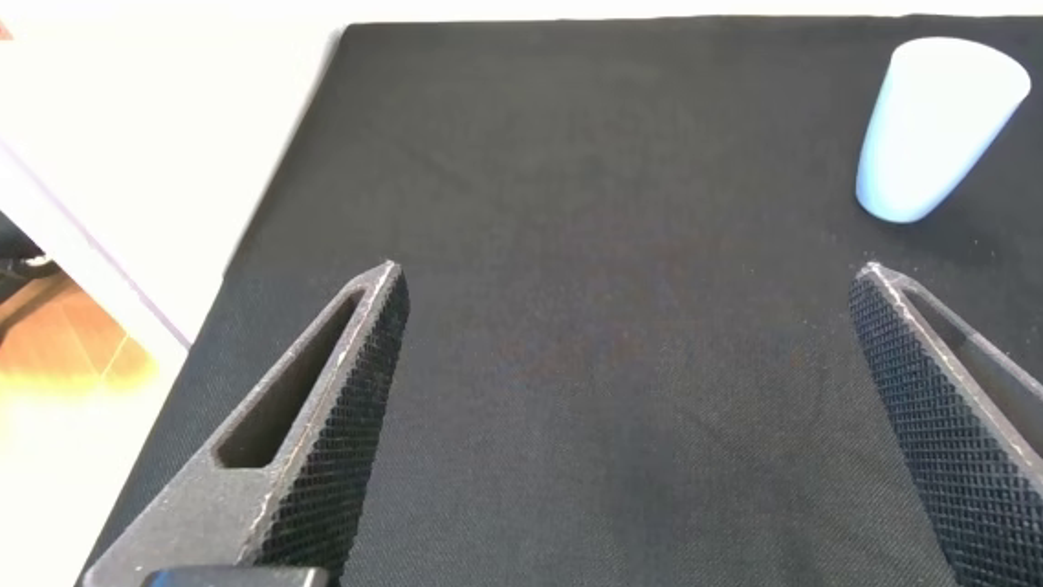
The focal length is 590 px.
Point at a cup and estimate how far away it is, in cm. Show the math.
Pixel: (970, 79)
Edge pixels: (881, 90), (975, 161)
Apparent span = √((975 − 881)² + (161 − 90)²) = 118 px
Physical span ≈ 7.2 cm
Distance from the camera = focal length × physical span ÷ apparent span = 590 × 7.2 ÷ 118 = 36.0 cm
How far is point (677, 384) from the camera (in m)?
0.34
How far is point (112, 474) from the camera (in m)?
1.11
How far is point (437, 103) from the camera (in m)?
0.52
